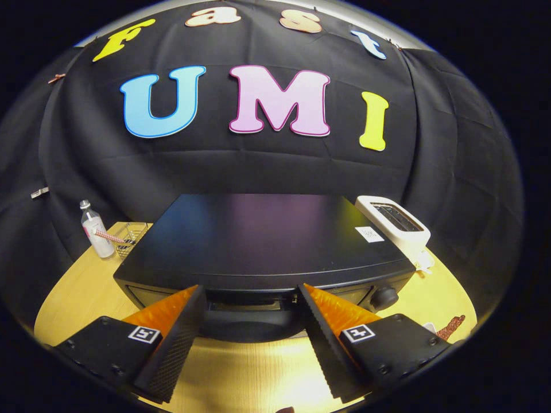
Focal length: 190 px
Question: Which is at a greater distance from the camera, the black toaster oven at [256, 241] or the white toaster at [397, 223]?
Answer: It's the white toaster.

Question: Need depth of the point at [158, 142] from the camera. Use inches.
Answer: I'd say 21.0 in.

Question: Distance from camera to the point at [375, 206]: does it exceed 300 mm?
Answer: Yes

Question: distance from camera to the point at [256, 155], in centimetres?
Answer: The point at [256, 155] sits about 62.5 cm away.

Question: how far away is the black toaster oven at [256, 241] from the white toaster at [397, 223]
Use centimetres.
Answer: They're about 32.8 cm apart.

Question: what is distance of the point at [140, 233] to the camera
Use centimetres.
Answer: 47.4 cm or so.

